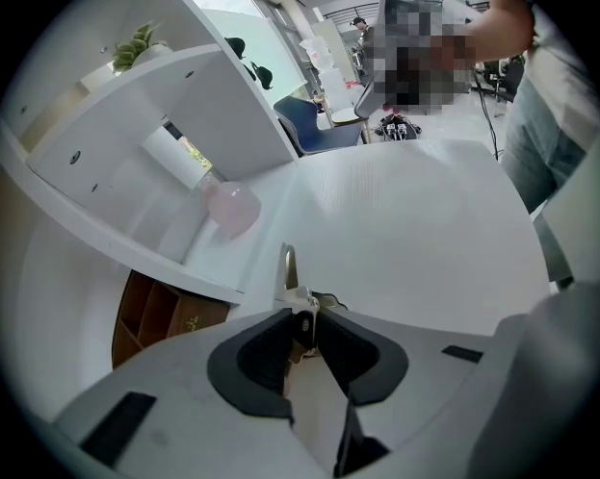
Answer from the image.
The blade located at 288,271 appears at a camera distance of 15.7 centimetres.
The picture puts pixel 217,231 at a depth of 26.4 centimetres.
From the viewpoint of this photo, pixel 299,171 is 25.0 centimetres away.
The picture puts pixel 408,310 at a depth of 9.7 centimetres.
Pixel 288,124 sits 79.0 centimetres from the camera.
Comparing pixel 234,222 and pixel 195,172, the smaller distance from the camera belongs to pixel 234,222.
